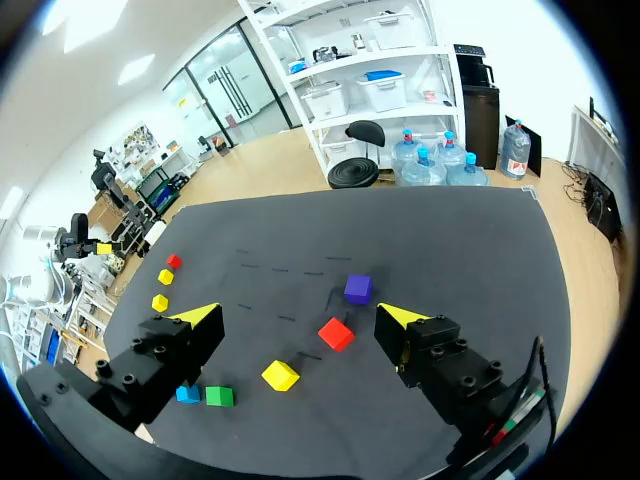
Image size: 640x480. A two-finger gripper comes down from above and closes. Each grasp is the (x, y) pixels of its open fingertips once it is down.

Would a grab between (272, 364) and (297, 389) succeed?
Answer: Yes

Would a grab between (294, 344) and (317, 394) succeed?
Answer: No

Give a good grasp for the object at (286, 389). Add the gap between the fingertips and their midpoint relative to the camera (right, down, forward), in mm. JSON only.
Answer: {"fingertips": [[277, 352], [296, 402]], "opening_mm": 79, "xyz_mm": [-26, 190, 232]}

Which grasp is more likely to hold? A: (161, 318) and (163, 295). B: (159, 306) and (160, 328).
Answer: A

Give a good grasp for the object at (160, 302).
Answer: [[157, 315], [168, 295]]

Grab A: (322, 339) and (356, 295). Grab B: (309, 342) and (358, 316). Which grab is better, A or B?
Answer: B

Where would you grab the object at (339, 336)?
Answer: [[324, 350], [353, 323]]

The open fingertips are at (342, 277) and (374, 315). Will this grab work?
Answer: Yes

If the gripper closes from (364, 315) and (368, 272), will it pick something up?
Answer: Yes

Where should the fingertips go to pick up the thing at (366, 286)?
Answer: [[342, 291], [379, 294]]

